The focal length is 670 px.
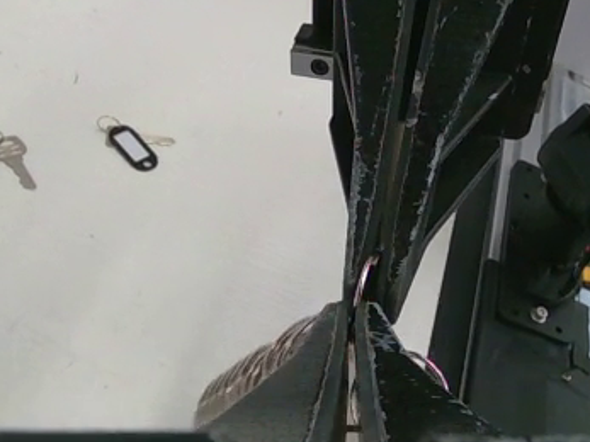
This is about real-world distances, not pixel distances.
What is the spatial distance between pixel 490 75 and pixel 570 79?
26.84 inches

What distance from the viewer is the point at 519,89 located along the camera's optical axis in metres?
0.189

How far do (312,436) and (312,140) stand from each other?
0.541 meters

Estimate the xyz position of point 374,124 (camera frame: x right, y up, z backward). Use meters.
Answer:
(0.019, 0.022, -0.154)

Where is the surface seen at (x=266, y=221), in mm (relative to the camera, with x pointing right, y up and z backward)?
(-22, -1, -538)

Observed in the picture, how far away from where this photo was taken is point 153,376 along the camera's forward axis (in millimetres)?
436

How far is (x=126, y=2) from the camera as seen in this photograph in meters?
0.656

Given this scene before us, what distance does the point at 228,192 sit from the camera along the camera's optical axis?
0.545 metres

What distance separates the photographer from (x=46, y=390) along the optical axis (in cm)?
41.4

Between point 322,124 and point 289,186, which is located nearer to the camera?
point 289,186

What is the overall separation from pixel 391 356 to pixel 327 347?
0.037ft

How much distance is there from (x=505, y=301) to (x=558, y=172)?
0.114 metres

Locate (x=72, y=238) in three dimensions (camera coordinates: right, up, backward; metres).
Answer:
(-0.155, -0.013, -0.483)

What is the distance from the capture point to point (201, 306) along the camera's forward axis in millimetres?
476

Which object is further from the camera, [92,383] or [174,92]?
[174,92]

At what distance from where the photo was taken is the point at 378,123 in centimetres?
15.3

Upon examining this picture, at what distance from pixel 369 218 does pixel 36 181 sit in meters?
0.409

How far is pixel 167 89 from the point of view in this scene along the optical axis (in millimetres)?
599

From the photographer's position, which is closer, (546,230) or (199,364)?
(199,364)

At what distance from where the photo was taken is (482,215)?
0.611 meters

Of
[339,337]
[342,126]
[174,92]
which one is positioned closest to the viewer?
[339,337]

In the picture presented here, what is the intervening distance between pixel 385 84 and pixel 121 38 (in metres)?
0.520

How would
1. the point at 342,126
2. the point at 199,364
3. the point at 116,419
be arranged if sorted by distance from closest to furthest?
the point at 342,126 < the point at 116,419 < the point at 199,364
